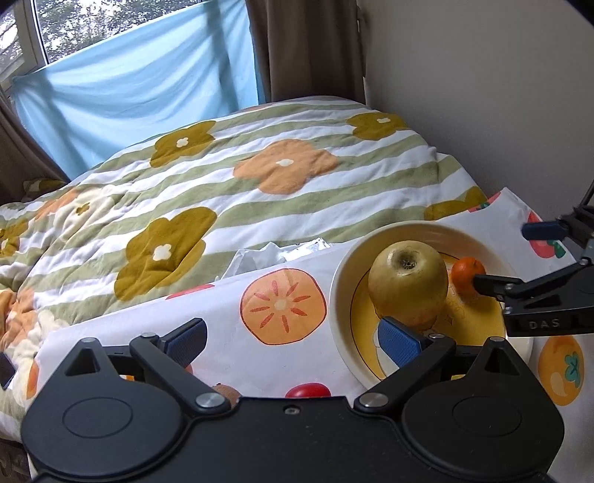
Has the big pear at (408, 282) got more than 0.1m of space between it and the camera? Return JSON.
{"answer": true}

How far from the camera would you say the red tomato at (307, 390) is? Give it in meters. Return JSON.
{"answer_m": 0.190}

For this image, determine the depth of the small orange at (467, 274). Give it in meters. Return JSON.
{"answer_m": 0.226}

